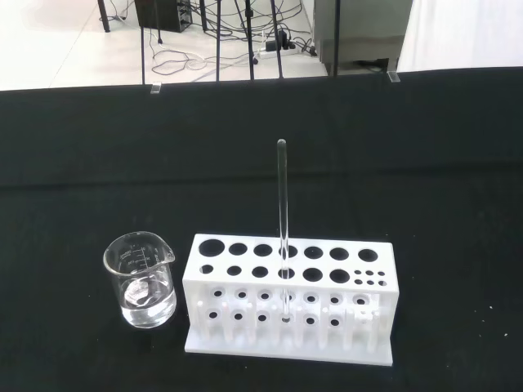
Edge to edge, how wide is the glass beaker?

Close to 6.1 centimetres.

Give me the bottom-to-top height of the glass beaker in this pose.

It stands 9.9 centimetres high.

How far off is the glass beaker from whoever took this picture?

Approximately 60.2 centimetres.

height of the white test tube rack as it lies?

It stands 8.9 centimetres high.

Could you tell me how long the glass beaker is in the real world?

Somewhere around 11.2 centimetres.

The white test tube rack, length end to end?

Probably 22.5 centimetres.

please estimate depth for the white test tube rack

Looks like 53.3 centimetres.

